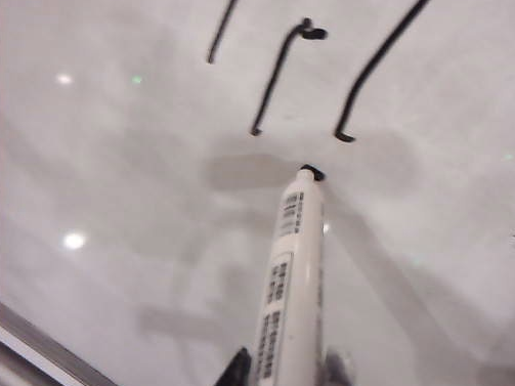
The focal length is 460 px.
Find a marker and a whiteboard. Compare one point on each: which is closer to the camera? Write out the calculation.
Marker: pixel (292, 280), depth ≈ 10.9 cm
Whiteboard: pixel (484, 207), depth ≈ 16.7 cm
Depths: 10.9 < 16.7
Answer: marker
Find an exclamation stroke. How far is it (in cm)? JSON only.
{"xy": [393, 37], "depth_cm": 15.2}
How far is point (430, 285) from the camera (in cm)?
18.6
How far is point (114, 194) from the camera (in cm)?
21.7
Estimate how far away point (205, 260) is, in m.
0.218
